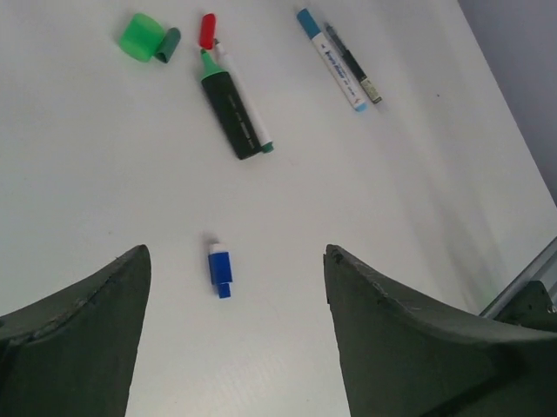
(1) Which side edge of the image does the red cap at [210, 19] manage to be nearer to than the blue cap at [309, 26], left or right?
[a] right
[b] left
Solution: b
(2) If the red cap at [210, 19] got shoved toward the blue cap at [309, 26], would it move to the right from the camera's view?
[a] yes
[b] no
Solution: a
